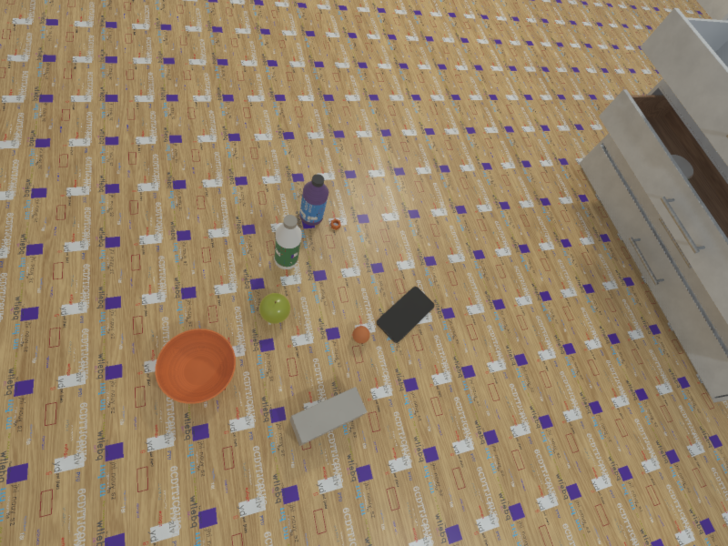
the bowl located at column 195, row 366 or the phone located at column 405, row 314 farther away ... phone
sensor-to-point at column 5, row 132 distance (mm) ... 1064
Euclidean the bottle located at column 288, row 243–the point at column 37, row 495 (mm) ... 661
camera-to-point at column 550, row 543 distance (mm) ... 909
the bottle located at column 288, row 243 depth (mm) ... 950
the point at column 432, row 308 range from camera (mm) ... 1096
measured distance the phone located at column 405, row 314 to the bowl located at column 195, row 366 (mm) ... 511
the point at column 37, row 495/the point at column 453, row 93 closer to camera ... point at column 37, row 495
